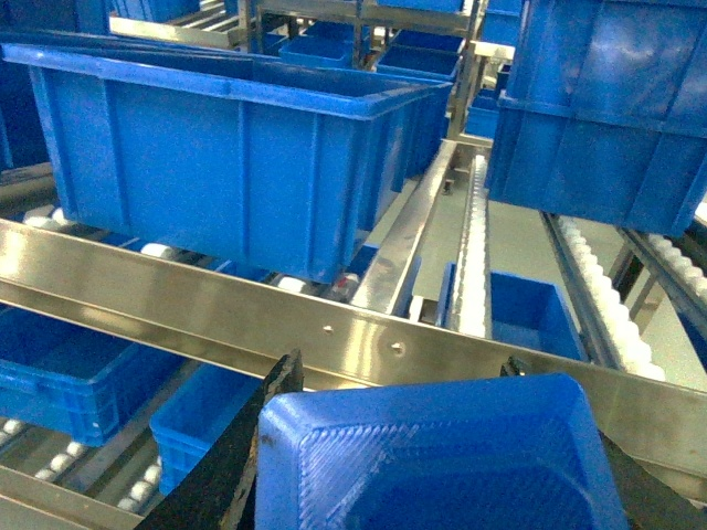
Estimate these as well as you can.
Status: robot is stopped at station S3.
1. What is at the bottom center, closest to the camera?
It is a blue object with rounded corners, held between the gripper's dark fingers.
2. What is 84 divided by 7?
It is 12.
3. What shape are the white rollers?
The white rollers are small and round, like little wheels.
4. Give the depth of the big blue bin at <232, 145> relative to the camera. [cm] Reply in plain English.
About 38.5 centimetres.
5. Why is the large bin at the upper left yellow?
The large bin at the upper left is actually blue, not yellow.
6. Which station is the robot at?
The robot is at station S3.
